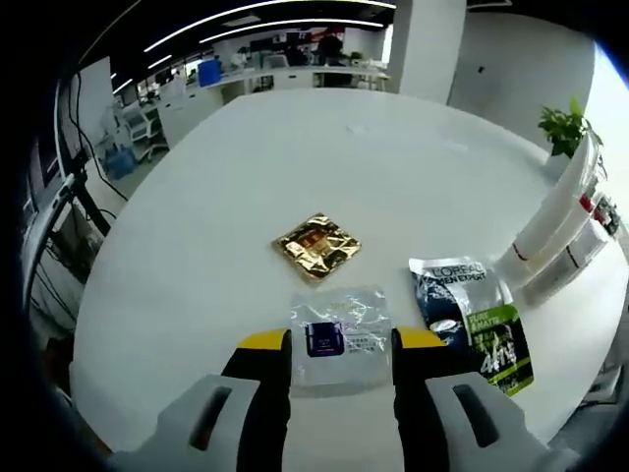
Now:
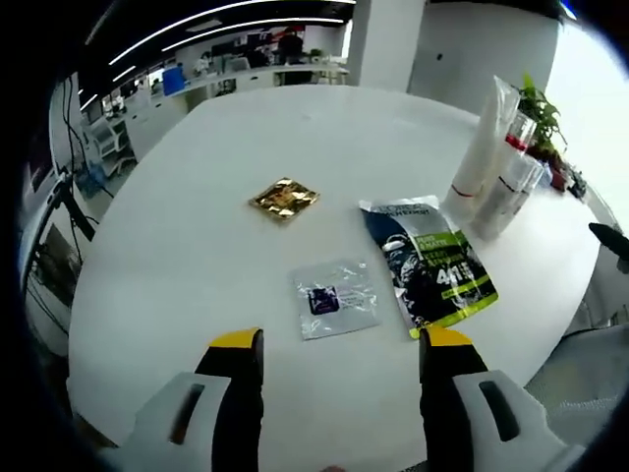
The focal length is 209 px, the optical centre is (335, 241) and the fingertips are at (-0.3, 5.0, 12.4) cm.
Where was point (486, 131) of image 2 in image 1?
[566, 192]
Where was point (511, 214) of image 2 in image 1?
[565, 283]
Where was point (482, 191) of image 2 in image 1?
[543, 256]
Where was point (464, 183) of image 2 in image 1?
[529, 248]
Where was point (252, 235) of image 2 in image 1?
[276, 290]
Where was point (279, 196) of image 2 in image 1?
[312, 241]
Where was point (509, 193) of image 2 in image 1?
[573, 268]
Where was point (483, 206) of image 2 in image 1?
[541, 274]
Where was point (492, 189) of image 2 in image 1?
[556, 259]
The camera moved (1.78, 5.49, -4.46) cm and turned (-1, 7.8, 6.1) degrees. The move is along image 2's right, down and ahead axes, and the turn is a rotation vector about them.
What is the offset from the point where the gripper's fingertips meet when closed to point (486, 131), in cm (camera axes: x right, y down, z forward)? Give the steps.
In image 1: (566, 192)
Lens distortion: too large to triangulate
Estimated depth ≈ 15.7 cm
Right of the camera ≈ 16.5 cm
Down from the camera ≈ -12.0 cm
Offset = (right, down, depth) - fingertips = (16.5, -12.0, 15.7) - (-0.3, 5.0, 12.4) = (16.8, -17.0, 3.3) cm
Would the fingertips close on that exact spot? no
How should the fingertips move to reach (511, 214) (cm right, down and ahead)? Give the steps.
In image 1: (565, 283)
Lens distortion: too large to triangulate
Estimated depth ≈ 19.7 cm
Right of the camera ≈ 23.0 cm
Down from the camera ≈ -3.5 cm
Offset = (right, down, depth) - fingertips = (23.0, -3.5, 19.7) - (-0.3, 5.0, 12.4) = (23.3, -8.5, 7.3) cm
Would the fingertips close on that exact spot? no
